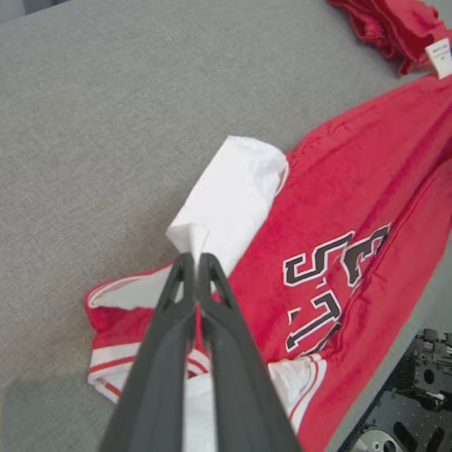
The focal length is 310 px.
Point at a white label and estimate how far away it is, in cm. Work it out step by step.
Pixel: (439, 55)
Endpoints: (435, 42), (450, 74)
Span in pixels = √((450 - 435)² + (74 - 42)²) = 35 px
Physical span ≈ 3.2 cm
Distance from the camera = focal length · physical span / span in pixels = 310 · 3.2 / 35 = 28.3 cm
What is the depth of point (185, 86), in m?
0.303
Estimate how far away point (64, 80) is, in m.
0.277
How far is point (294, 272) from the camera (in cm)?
25.1
